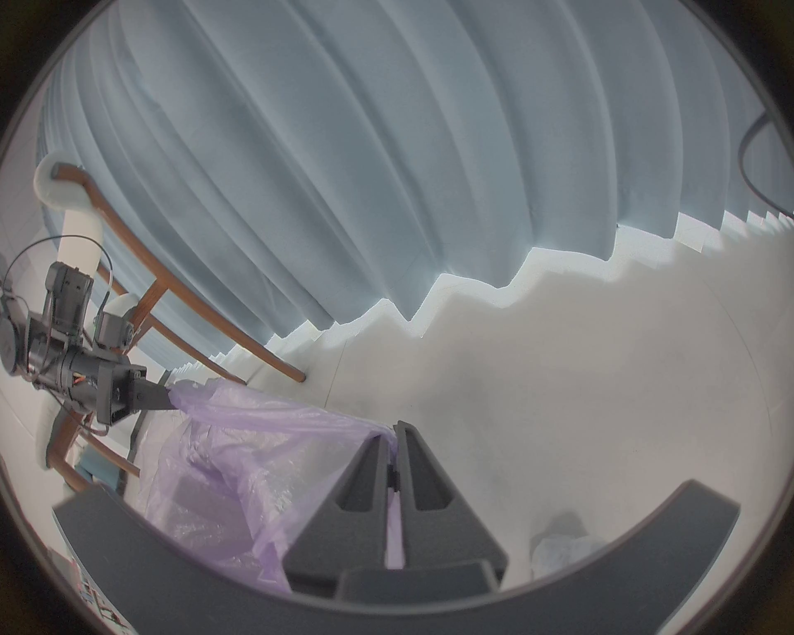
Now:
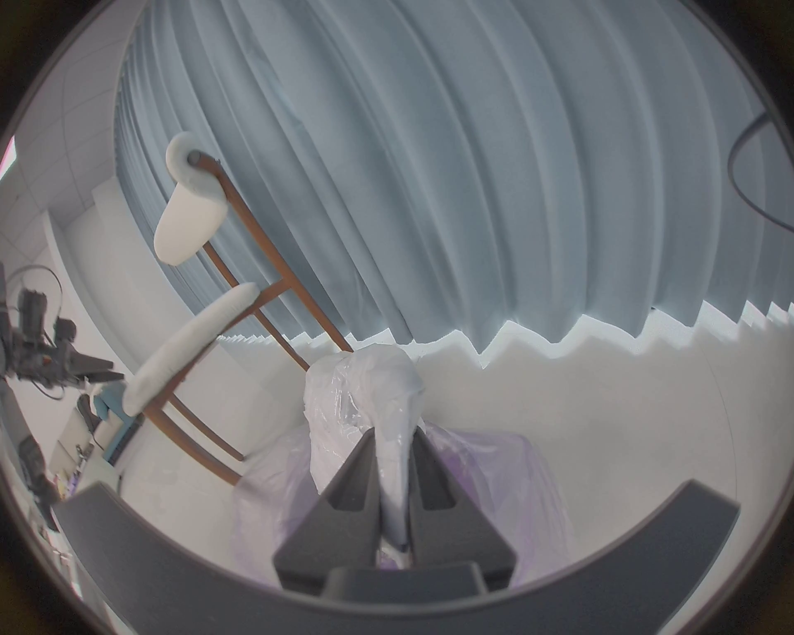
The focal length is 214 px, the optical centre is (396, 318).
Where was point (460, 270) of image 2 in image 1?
[345, 213]
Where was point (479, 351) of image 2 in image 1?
[408, 317]
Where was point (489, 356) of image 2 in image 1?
[424, 321]
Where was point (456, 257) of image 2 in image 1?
[334, 195]
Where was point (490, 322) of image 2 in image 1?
[413, 279]
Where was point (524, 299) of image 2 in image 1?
[451, 242]
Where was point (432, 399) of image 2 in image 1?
[362, 389]
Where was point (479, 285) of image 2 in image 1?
[382, 230]
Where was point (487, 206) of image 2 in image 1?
[374, 132]
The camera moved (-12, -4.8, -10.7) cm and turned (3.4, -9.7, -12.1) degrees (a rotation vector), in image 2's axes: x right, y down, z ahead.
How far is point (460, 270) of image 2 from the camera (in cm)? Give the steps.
Same point in image 1: (345, 213)
Lens distortion: too large to triangulate
Estimated depth: about 41.4 cm
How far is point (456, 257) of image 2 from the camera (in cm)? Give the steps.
Same point in image 1: (334, 195)
Lens distortion: too large to triangulate
Estimated depth: about 39.9 cm
